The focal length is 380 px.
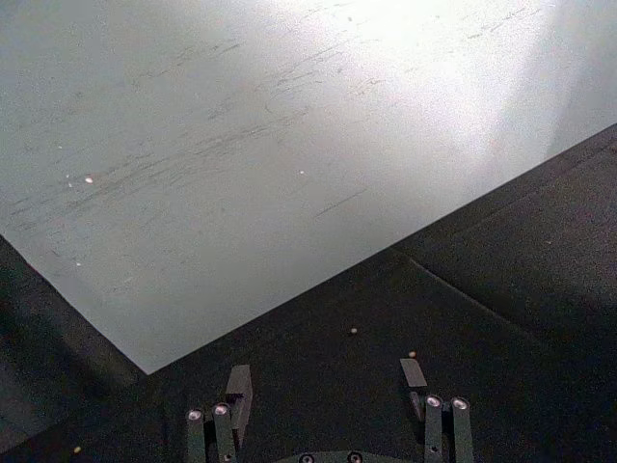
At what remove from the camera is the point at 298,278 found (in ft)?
2.528

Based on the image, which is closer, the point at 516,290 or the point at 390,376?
the point at 390,376

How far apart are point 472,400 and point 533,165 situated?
0.784 m

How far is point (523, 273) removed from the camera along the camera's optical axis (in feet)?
1.161

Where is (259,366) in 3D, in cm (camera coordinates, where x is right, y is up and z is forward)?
(-4.7, -13.2, 35.7)

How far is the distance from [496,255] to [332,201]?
0.394 metres

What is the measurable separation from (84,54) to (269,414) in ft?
1.791

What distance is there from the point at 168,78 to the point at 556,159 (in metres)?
0.567

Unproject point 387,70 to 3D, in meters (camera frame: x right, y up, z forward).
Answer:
(0.141, 0.284, 0.694)

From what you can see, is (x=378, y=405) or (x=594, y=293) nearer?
(x=378, y=405)

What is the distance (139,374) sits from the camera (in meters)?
0.629

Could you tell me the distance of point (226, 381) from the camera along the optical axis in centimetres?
35.5

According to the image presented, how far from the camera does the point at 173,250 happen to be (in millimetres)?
668

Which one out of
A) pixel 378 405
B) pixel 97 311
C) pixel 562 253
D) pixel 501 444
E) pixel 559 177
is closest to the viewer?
pixel 501 444

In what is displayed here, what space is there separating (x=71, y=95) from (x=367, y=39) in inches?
19.05

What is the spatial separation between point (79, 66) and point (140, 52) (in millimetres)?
86

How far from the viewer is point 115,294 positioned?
0.660 meters

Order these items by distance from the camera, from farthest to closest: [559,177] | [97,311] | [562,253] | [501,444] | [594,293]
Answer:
[97,311] > [559,177] > [562,253] > [594,293] > [501,444]

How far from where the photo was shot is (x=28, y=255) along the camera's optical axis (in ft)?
1.953

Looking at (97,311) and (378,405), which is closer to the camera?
(378,405)

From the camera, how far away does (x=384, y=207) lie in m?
0.785

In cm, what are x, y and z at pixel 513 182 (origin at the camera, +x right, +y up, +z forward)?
(25.7, 5.4, 47.8)

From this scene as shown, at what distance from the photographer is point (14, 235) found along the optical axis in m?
0.581
